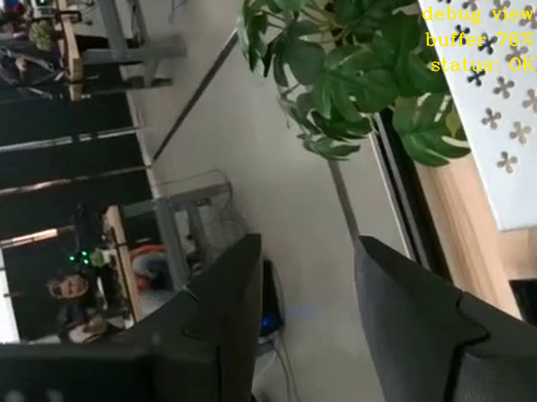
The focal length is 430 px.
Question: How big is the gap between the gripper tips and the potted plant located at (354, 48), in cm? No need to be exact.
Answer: 20cm in a straight line.

